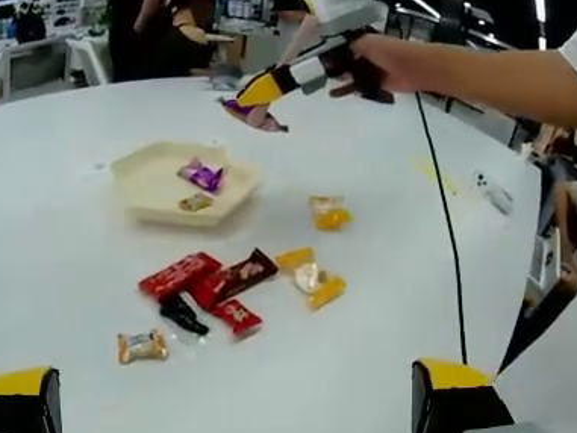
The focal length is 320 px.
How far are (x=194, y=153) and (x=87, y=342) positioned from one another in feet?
1.17

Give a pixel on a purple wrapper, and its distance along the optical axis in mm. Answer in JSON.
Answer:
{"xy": [252, 117], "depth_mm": 338}

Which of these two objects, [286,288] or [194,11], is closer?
[286,288]

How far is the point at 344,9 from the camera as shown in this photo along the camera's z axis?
27.6cm

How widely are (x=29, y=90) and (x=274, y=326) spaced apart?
1.79 metres

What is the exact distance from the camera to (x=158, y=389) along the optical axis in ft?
0.69

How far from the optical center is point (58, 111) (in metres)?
0.62

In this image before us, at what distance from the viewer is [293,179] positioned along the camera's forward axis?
54.0cm

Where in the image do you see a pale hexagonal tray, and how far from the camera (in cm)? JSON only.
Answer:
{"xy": [146, 183], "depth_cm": 42.9}

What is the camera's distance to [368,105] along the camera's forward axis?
1.20m

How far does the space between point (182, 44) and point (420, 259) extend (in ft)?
3.46

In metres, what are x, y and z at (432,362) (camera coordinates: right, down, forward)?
(0.055, 0.052, 0.101)

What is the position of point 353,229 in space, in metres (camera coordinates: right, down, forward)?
(0.095, 0.018, 0.459)

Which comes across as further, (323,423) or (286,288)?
(286,288)

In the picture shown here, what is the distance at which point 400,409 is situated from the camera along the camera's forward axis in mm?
242

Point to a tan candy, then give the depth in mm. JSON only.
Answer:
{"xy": [141, 345], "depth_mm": 230}

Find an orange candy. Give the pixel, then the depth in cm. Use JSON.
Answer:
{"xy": [330, 212], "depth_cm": 44.8}

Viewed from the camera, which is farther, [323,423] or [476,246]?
[476,246]

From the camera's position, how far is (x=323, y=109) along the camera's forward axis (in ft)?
3.18

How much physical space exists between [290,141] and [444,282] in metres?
0.43

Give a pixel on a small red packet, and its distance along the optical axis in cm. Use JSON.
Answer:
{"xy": [238, 318], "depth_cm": 27.4}

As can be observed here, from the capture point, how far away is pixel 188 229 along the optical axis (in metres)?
0.38

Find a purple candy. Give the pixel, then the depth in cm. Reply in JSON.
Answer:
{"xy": [202, 174], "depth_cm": 44.8}
